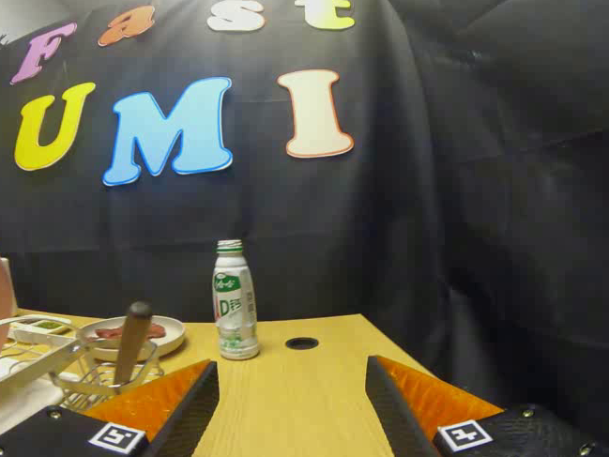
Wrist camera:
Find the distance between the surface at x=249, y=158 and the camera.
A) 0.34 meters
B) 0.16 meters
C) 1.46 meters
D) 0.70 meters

D)

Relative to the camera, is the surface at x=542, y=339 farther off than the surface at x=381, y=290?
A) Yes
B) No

B)

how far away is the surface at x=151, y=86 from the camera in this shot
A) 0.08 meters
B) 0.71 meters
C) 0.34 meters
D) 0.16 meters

B)

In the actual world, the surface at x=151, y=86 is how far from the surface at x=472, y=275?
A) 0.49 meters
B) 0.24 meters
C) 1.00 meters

C)

